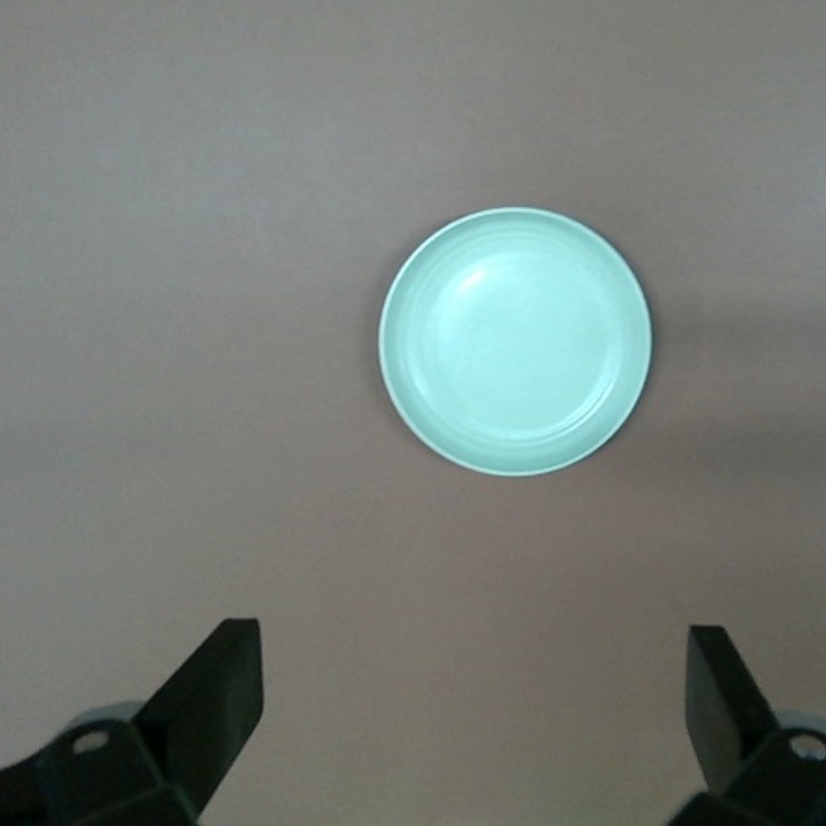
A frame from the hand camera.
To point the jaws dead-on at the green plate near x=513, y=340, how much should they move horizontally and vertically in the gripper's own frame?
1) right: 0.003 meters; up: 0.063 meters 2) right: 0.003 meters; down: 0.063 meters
1
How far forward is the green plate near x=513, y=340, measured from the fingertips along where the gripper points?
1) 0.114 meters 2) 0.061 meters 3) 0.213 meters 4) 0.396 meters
4
